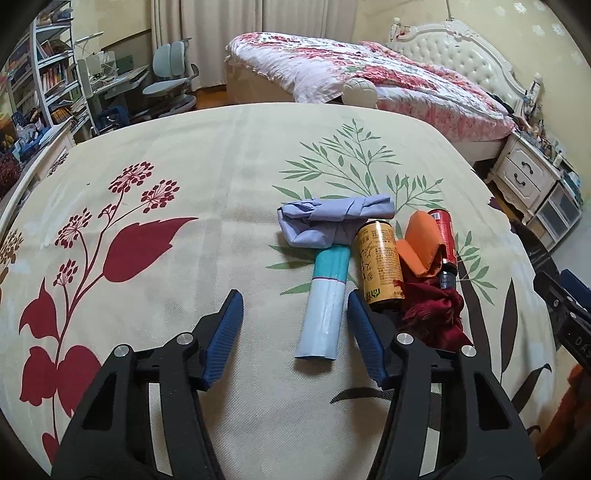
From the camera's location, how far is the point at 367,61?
0.73 metres

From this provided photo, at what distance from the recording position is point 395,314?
4.26 inches

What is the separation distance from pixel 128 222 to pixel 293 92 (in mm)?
587

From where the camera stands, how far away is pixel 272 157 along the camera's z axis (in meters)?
0.21

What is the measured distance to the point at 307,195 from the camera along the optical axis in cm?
18.0

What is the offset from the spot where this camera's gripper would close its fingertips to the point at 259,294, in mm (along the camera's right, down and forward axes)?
(-21, -2, -3)

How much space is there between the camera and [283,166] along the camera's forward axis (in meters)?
0.20

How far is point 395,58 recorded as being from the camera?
1472 millimetres

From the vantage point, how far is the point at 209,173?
0.639 feet

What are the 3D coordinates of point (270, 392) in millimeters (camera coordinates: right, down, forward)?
(-13, 77, 95)

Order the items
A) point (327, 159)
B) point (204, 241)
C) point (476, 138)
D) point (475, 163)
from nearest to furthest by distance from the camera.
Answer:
point (204, 241) → point (327, 159) → point (476, 138) → point (475, 163)

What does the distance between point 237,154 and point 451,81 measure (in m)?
1.99

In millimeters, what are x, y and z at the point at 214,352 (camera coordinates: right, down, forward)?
(-30, 42, 73)

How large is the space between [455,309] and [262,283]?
11.1cm

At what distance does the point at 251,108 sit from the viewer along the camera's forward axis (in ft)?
0.98

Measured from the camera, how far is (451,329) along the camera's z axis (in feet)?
0.30

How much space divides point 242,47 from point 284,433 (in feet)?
5.88

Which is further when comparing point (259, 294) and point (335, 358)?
point (259, 294)

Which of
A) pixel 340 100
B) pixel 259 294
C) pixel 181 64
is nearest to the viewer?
pixel 259 294

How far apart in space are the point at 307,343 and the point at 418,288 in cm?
6.3

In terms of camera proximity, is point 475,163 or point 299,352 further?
point 475,163

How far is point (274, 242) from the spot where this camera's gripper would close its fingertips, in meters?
0.04

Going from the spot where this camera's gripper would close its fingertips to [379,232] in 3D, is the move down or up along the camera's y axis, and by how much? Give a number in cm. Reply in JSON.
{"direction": "up", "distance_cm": 3.8}

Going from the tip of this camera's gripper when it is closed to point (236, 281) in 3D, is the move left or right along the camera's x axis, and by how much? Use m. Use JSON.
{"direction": "left", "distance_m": 0.036}

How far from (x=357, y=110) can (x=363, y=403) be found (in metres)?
0.37

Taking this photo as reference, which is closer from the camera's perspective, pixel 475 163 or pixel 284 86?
pixel 284 86

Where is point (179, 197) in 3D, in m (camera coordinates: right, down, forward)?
(-0.100, -0.035, 0.175)
